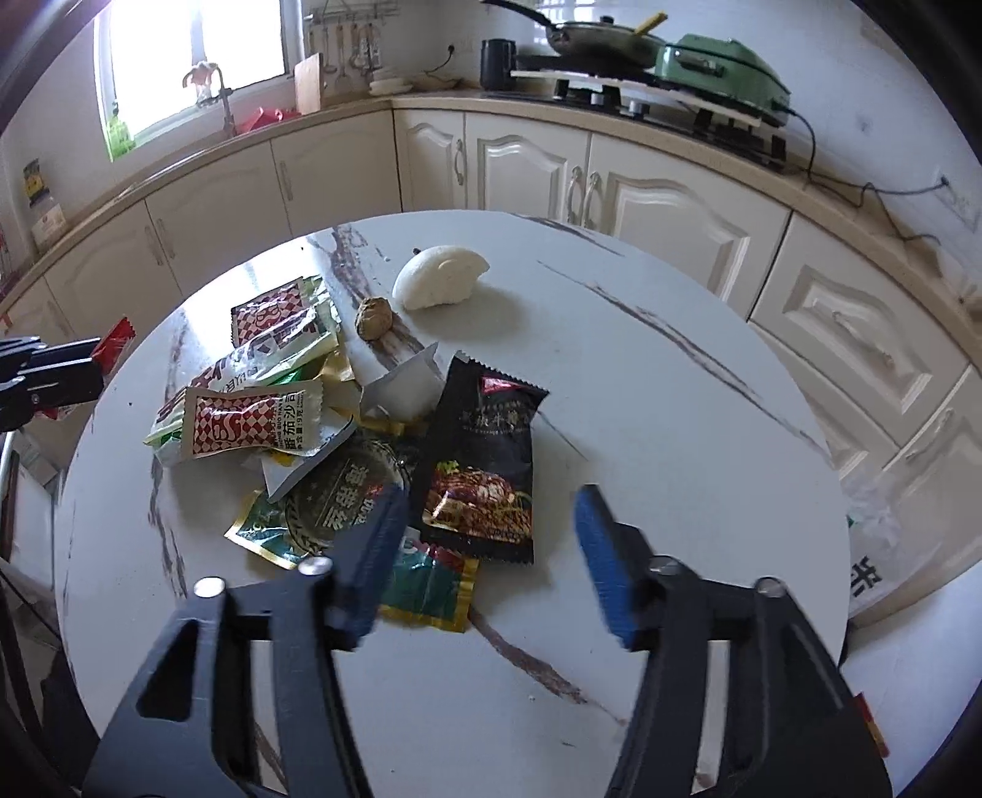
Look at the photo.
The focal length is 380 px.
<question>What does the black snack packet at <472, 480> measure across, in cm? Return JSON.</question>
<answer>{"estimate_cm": 5}</answer>
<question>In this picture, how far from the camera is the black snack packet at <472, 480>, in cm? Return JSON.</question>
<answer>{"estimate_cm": 16}</answer>
